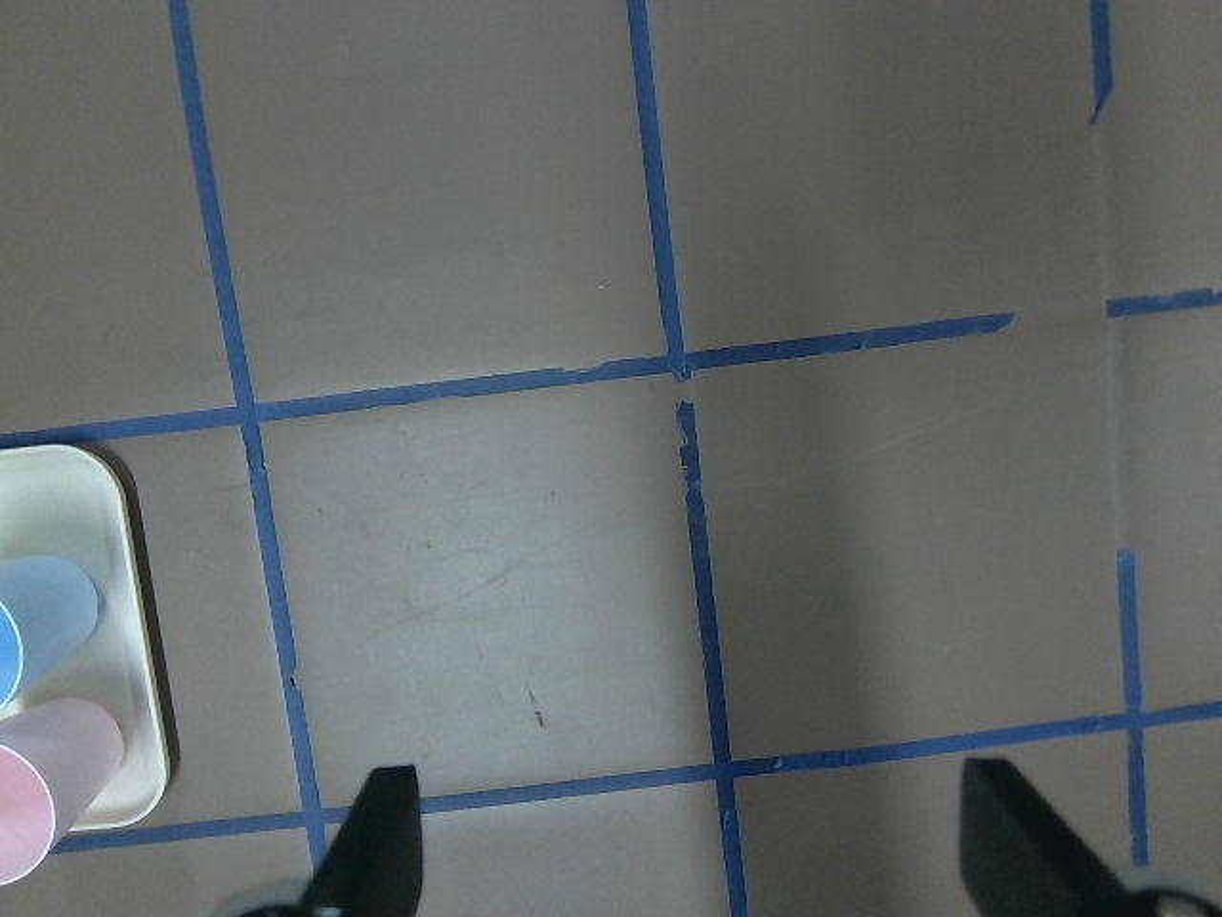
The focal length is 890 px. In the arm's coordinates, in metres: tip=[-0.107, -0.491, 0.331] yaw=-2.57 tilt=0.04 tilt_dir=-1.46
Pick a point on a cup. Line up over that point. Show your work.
Cup: at (62, 749)
Where the gripper would land: (633, 516)
Gap right in the picture ≈ -0.302 m
Gap up in the picture ≈ -0.109 m
Picture right, in the arm's axes = (cos(yaw), sin(yaw)) = (cos(-2.57), sin(-2.57)) = (-0.841, -0.541)
Picture up, in the arm's axes = (-sin(yaw), cos(yaw)) = (0.541, -0.841)
Move = gap right × picture right + gap up × picture up = -0.302 × (-0.841, -0.541) + (-0.109) × (0.541, -0.841) = (0.195, 0.255) m
Target = tip + move = (-0.107, -0.491) + (0.195, 0.255) = (0.088, -0.236) m
Distance to move = √(0.195² + 0.255²) = 0.321 m
Already lined up (within 0.02 m)? 0.321 ≥ 0.02, so no
